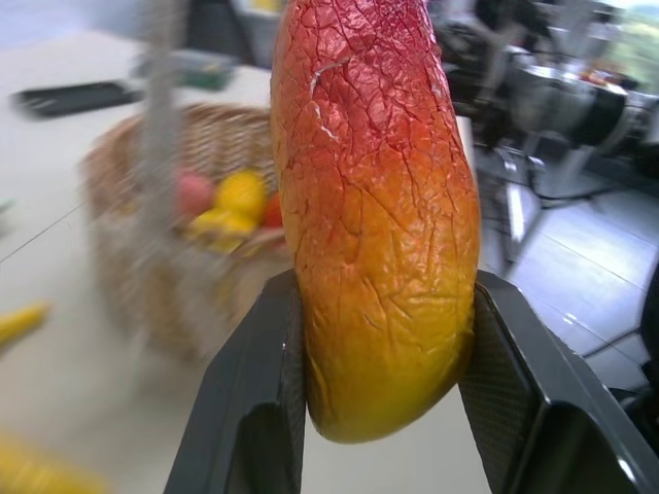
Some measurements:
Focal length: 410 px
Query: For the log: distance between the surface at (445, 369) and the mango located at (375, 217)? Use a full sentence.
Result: The real-world distance between the surface at (445, 369) and the mango located at (375, 217) is approximately 2.9 cm.
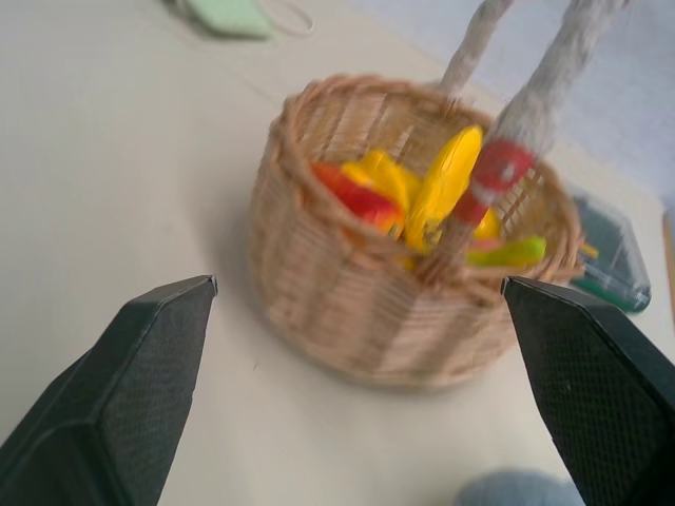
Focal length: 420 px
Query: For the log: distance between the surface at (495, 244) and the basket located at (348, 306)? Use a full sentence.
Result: The real-world distance between the surface at (495, 244) and the basket located at (348, 306) is approximately 12.1 cm.
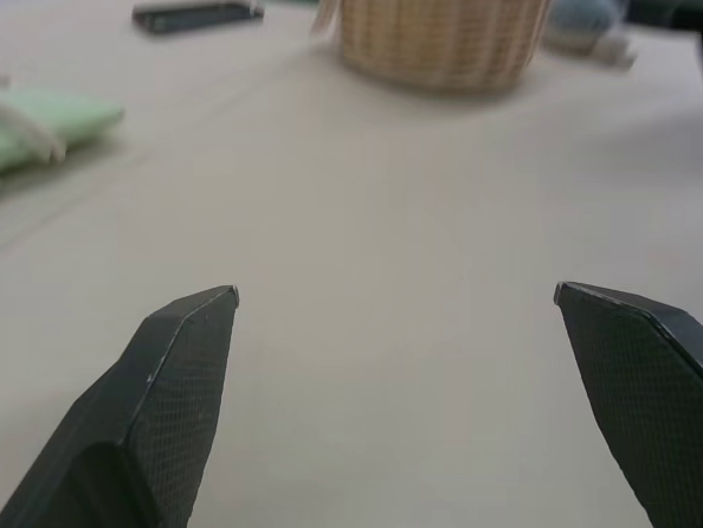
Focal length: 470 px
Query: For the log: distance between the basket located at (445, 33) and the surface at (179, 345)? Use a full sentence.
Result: The real-world distance between the basket located at (445, 33) and the surface at (179, 345) is approximately 40.5 cm.
